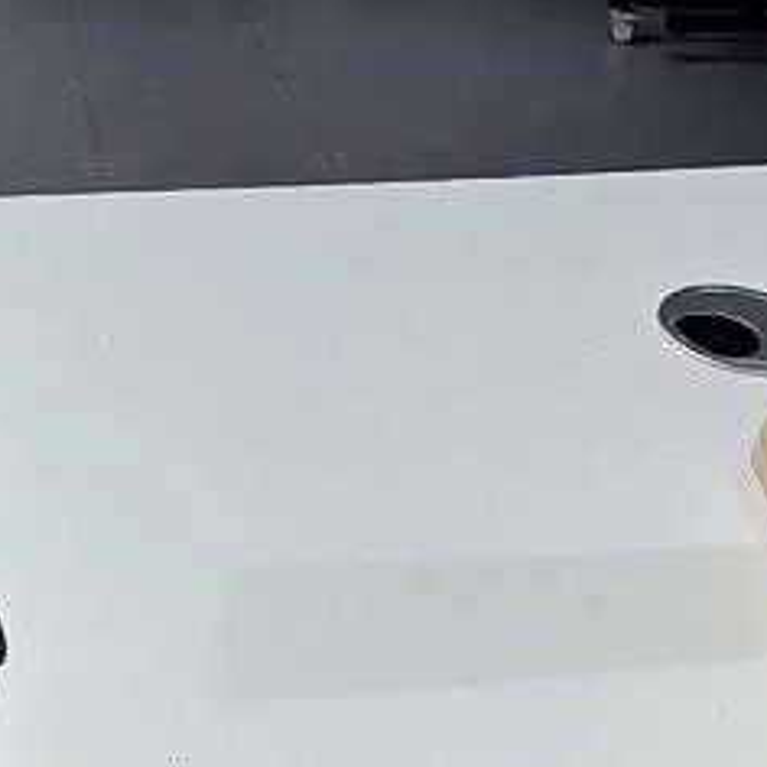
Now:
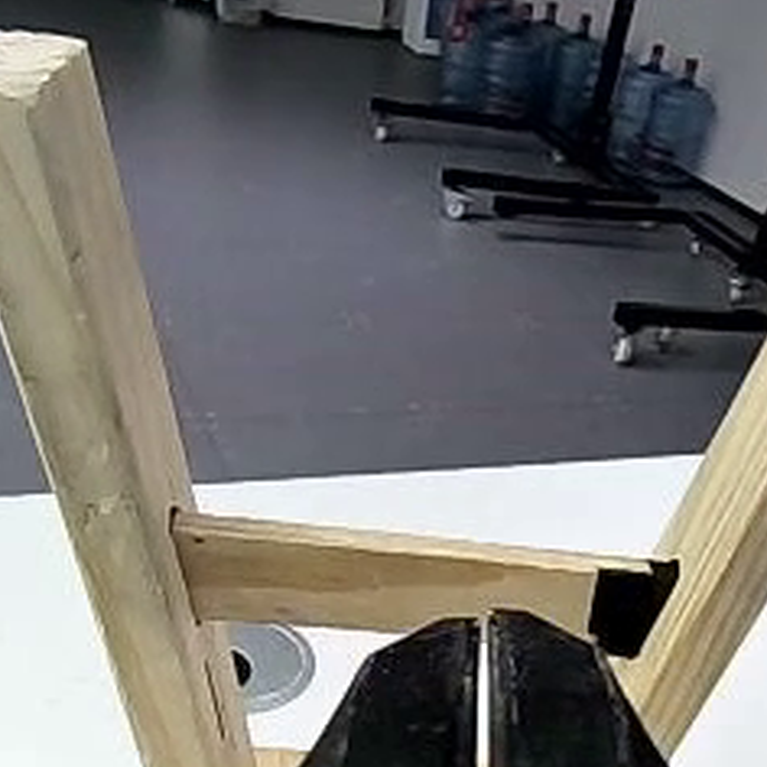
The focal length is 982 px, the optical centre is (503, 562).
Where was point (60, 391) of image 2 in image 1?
moved
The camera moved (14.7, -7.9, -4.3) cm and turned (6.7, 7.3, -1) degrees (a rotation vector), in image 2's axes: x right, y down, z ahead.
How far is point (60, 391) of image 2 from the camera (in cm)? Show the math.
Match in image 1: it moved, so can't triangulate
Estimated depth ≈ 14.6 cm
